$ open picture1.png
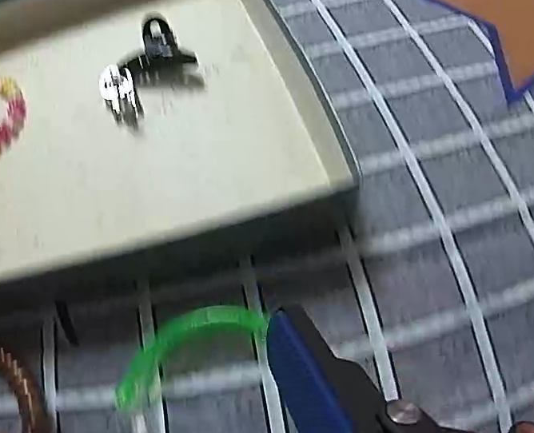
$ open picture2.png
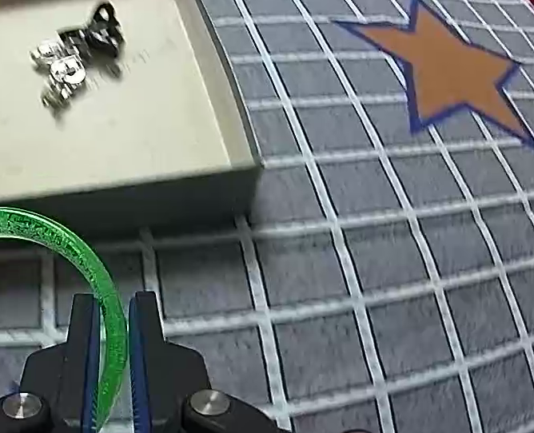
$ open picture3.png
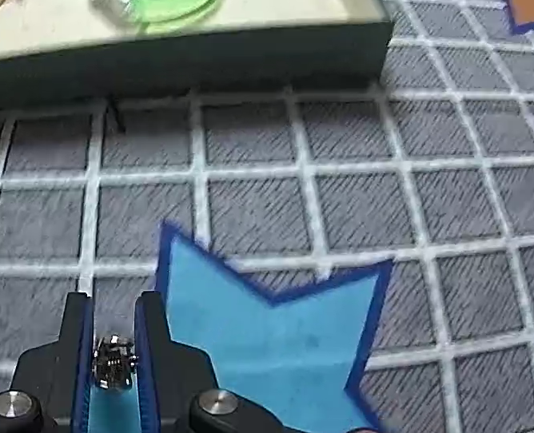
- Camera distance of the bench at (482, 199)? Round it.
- 20 centimeters.
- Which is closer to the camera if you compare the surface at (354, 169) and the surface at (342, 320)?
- The surface at (342, 320).
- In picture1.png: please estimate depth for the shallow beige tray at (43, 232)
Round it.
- 21 centimeters.
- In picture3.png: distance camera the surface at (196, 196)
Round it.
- 19 centimeters.
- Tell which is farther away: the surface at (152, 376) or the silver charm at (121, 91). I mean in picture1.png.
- The silver charm at (121, 91).
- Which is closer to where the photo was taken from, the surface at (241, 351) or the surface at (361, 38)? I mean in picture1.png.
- The surface at (241, 351).
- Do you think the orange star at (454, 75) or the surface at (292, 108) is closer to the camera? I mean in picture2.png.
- The surface at (292, 108).
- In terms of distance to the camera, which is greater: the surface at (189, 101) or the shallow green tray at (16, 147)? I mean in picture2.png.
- The surface at (189, 101).
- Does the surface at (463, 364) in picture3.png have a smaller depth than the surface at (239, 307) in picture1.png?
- Yep.
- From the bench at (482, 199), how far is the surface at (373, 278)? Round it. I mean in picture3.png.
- 7 centimeters.
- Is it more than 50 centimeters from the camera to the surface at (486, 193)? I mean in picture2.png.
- Nope.
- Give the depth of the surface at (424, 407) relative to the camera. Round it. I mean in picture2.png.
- 19 centimeters.
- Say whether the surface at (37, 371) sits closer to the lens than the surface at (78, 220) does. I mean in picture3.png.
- Yep.
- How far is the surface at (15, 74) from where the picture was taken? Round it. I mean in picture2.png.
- 25 centimeters.
